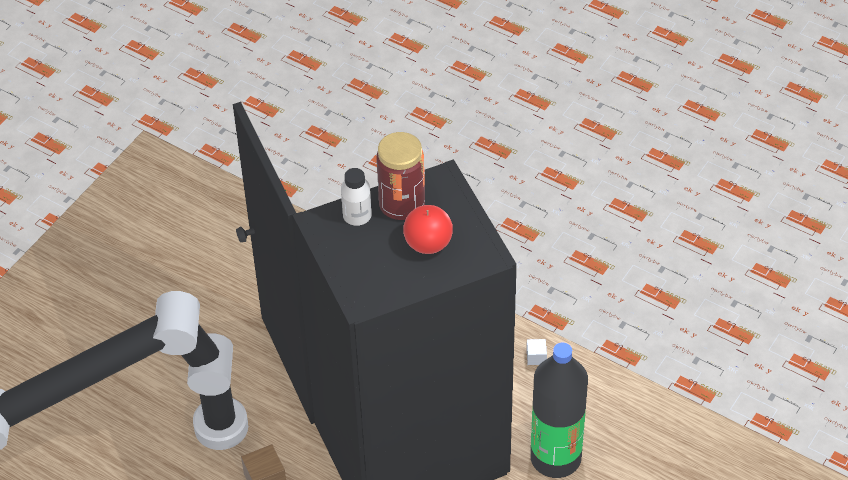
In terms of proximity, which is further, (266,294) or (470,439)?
(266,294)

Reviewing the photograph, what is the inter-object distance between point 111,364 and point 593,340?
169.1 centimetres

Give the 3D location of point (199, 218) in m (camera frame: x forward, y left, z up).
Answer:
(3.727, 0.423, 0.041)

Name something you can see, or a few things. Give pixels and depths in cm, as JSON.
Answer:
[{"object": "block", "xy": [536, 351], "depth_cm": 348.1}]

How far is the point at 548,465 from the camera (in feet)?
10.93

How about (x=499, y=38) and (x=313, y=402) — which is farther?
(x=499, y=38)

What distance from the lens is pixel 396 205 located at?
294.3cm

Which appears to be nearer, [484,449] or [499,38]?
[484,449]

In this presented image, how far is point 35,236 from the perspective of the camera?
480.9 cm

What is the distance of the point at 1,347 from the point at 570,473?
1.04 m

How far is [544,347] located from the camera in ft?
11.44

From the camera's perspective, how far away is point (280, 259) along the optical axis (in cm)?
317.7

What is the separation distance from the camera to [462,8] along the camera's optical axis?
17.305ft

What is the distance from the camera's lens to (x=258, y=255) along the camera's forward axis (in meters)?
3.38

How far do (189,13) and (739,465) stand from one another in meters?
2.45

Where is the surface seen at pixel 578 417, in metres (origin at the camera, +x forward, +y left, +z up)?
(3.233, -0.252, -0.290)

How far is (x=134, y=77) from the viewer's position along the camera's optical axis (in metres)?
5.14

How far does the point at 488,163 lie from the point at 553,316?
0.50 m
